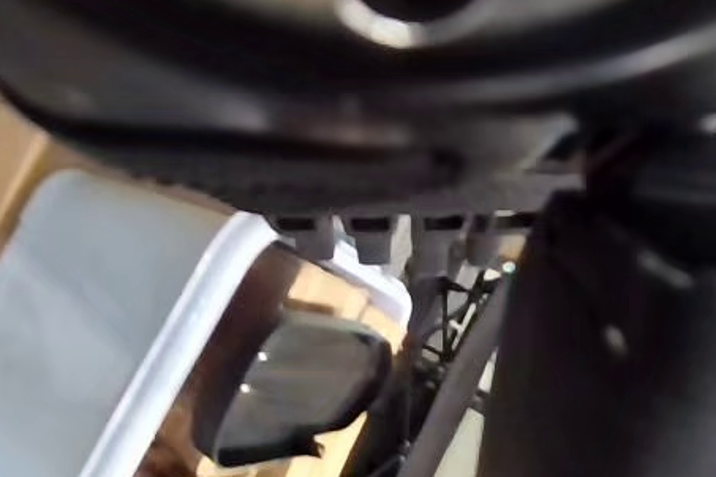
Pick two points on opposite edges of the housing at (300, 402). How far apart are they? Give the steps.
True span ≈ 17.1 cm
Edges: (266, 460), (350, 321)
Span in the image = √((350 − 266)² + (460 − 321)²) = 162 px
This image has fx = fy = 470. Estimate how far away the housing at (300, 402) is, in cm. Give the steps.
Depth = focal length × true span ÷ span in the image = 470 × 17.1 ÷ 162 = 49.6 cm
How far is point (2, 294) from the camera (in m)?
0.503
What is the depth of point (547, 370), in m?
0.061
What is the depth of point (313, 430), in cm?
55.1
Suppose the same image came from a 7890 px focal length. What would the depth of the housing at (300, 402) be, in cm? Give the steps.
Depth = focal length × true span ÷ span in the image = 7890 × 17.1 ÷ 162 = 832.8 cm
